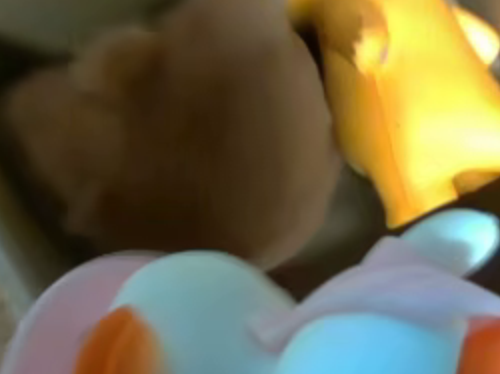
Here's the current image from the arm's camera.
[request] Before I do anything, I need to know how wide the brown plush toy seen at <185, 141> is. Report lengths in inches.
[reply] 3.4 inches
[request] I want to know how far the brown plush toy seen at <185, 141> is from the camera. Report lengths in inches.
[reply] 7.5 inches
[request] So how far away from us is the yellow plastic dinosaur seen at <407, 79> in this picture? Report lengths in inches.
[reply] 8.2 inches
